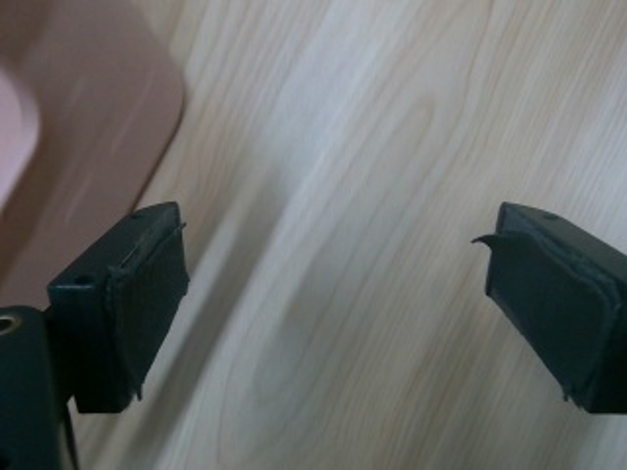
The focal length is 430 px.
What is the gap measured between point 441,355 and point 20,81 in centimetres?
12.6

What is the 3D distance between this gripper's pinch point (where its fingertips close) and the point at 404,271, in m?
0.026

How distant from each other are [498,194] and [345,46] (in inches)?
2.88

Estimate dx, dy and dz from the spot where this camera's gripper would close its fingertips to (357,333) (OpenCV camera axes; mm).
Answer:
(5, 27, 14)

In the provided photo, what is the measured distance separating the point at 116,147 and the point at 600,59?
15.0 cm

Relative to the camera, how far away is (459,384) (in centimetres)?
11.6

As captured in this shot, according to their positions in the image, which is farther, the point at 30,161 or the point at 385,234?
the point at 385,234

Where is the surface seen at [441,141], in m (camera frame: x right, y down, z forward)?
(0.040, -0.029, 0.133)

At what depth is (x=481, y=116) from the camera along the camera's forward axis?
0.132 meters

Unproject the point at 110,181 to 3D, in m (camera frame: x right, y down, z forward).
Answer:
(-0.065, -0.017, 0.135)

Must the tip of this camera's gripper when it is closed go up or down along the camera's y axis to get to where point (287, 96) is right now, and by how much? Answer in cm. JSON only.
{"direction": "up", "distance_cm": 5.1}

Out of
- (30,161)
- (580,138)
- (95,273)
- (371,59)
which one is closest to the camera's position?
(95,273)

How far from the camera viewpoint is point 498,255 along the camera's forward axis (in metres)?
0.099

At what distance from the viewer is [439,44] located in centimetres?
14.1

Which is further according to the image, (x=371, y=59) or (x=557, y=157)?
(x=371, y=59)

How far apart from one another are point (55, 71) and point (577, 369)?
13.0cm

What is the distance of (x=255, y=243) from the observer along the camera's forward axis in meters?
0.140

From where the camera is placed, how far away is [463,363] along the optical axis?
0.117 m

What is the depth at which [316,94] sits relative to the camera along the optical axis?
0.147 m

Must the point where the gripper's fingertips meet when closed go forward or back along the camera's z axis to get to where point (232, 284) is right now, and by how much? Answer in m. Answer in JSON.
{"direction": "forward", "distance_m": 0.027}

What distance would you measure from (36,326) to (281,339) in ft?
0.246

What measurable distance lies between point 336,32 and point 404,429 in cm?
13.1

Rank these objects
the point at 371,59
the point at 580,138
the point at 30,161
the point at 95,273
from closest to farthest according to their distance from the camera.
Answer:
the point at 95,273, the point at 30,161, the point at 580,138, the point at 371,59

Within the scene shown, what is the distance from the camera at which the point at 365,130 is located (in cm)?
14.0

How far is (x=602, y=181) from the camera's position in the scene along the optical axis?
0.120m

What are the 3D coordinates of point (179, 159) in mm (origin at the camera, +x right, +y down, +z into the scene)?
(-49, -28, 154)
